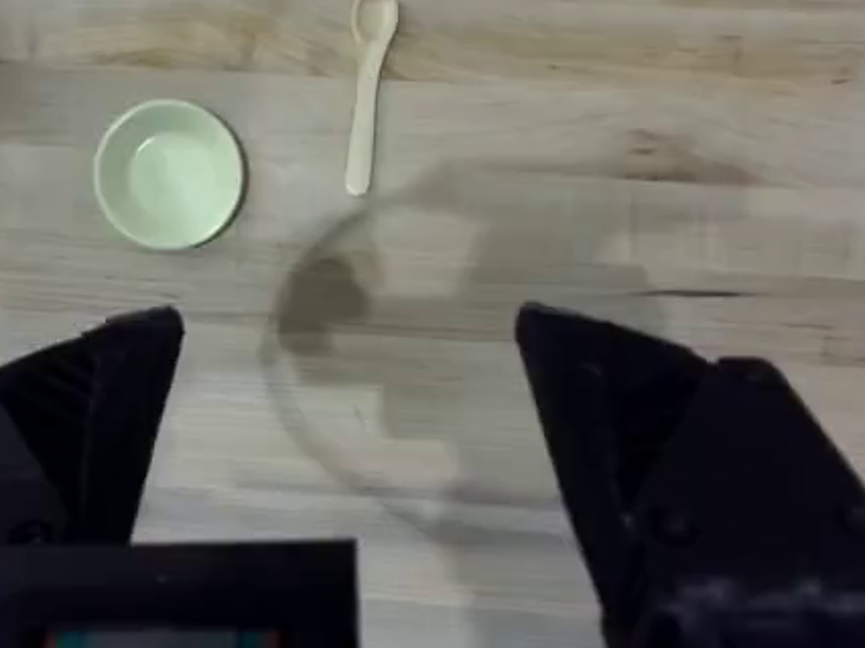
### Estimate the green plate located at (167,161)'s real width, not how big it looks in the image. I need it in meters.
0.080 m

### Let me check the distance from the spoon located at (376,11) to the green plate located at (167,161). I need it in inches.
5.4 in

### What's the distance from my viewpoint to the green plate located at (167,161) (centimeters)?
39.8 cm

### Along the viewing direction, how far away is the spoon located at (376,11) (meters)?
0.390 m

